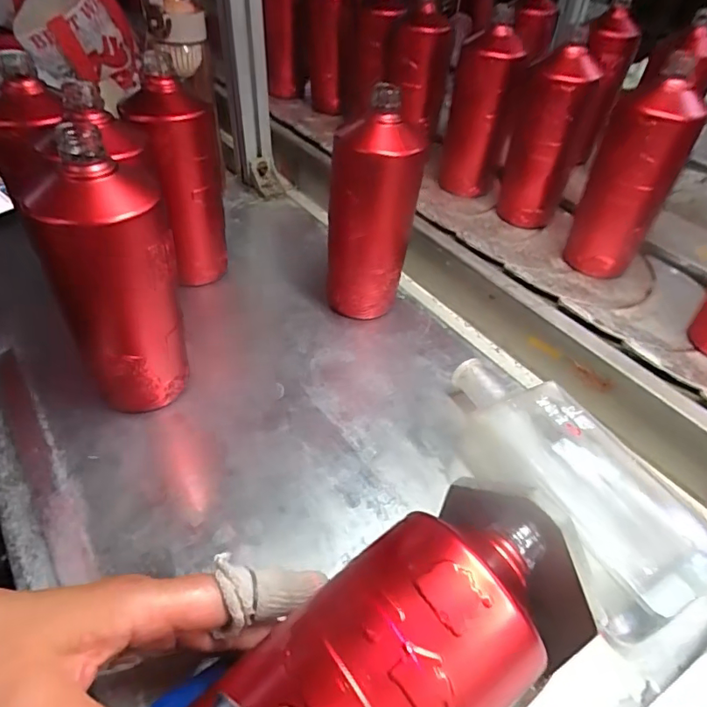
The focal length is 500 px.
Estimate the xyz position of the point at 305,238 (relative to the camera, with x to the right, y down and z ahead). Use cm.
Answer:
(-6.7, -16.2, 70.0)

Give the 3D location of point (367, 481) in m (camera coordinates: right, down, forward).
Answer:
(0.011, 0.104, 0.403)

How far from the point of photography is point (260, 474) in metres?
0.392

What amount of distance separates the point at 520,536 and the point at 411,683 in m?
0.088

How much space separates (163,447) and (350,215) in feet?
0.878

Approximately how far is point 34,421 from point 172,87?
33.7 centimetres

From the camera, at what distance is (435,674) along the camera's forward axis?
0.181 m

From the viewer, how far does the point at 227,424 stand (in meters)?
0.430

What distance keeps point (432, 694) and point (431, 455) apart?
10.12 inches

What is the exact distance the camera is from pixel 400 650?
0.184 metres

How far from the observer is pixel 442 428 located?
457mm

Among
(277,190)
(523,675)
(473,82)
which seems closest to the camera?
(523,675)

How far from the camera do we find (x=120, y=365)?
1.258ft

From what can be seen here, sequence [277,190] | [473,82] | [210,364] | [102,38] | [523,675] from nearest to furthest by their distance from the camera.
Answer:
[523,675]
[210,364]
[473,82]
[277,190]
[102,38]

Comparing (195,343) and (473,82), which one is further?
(473,82)

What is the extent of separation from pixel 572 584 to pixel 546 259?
47.5 centimetres

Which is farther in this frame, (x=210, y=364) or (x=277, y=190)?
(x=277, y=190)

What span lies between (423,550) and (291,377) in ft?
0.945

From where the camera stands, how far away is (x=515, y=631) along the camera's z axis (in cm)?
20.5

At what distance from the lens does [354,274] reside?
0.524 metres

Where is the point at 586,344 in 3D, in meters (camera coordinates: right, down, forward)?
(0.231, -0.009, 0.492)

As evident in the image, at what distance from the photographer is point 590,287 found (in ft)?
1.956

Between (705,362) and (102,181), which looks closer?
(102,181)
